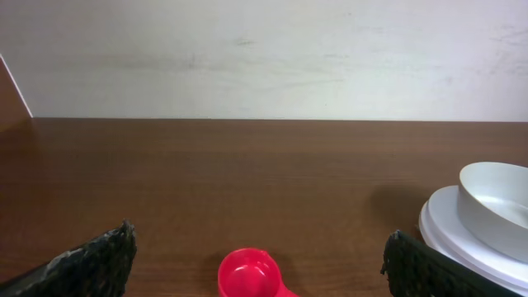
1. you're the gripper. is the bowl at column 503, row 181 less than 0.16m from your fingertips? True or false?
false
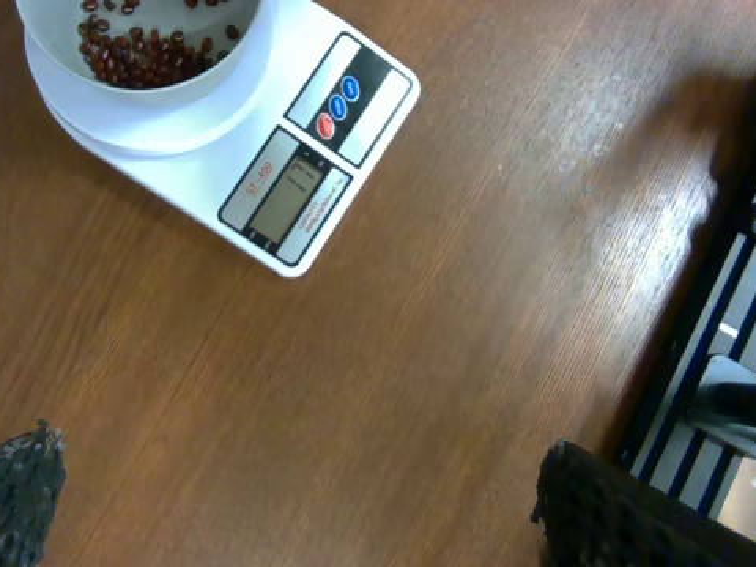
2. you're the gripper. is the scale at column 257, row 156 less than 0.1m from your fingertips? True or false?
false
